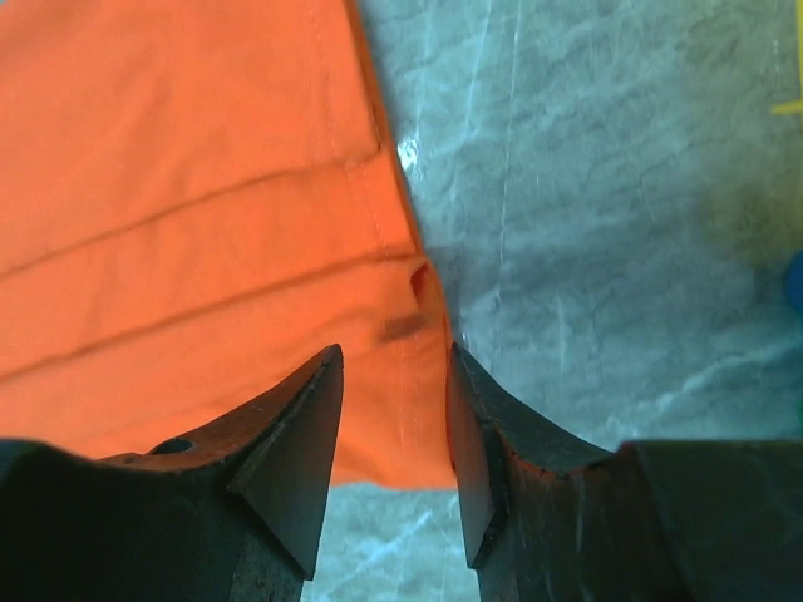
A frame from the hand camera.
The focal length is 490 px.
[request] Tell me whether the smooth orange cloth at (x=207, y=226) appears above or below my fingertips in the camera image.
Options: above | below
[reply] above
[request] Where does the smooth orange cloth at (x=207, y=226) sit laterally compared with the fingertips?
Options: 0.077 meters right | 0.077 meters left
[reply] 0.077 meters left
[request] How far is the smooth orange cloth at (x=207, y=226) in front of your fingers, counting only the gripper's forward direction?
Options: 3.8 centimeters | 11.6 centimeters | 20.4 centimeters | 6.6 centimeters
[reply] 6.6 centimeters
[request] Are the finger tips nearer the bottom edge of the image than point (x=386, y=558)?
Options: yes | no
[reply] no
